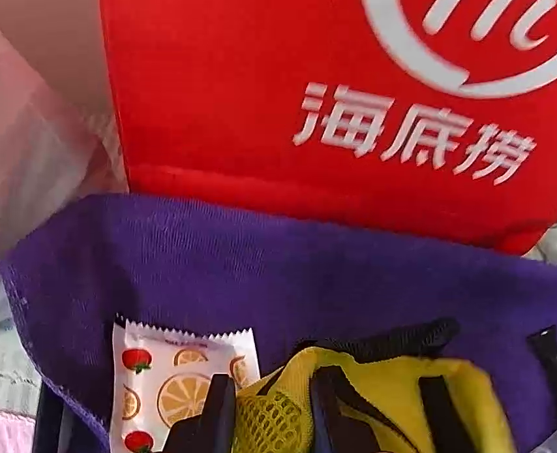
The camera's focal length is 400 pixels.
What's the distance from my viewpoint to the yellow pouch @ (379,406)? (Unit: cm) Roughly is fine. 13cm
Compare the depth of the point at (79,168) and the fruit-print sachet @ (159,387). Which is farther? the point at (79,168)
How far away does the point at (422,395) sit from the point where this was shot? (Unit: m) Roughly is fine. 0.14m
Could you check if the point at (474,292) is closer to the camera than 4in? no
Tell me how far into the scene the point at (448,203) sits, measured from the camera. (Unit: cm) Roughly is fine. 17cm
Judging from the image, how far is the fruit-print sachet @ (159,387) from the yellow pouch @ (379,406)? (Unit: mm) 81mm
